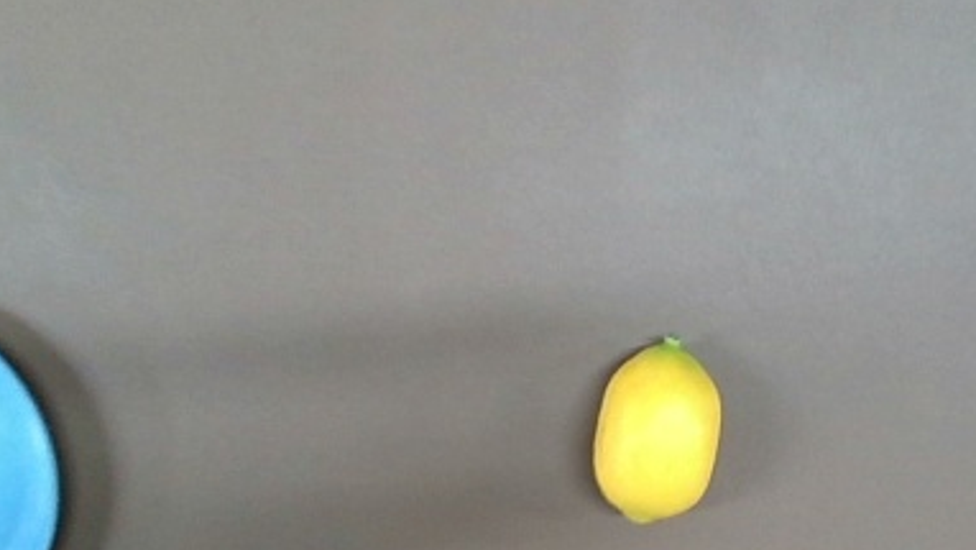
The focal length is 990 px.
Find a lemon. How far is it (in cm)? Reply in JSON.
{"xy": [665, 408], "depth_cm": 46.3}
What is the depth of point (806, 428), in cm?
51.5
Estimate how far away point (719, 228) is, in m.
0.501
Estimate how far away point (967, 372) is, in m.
0.508
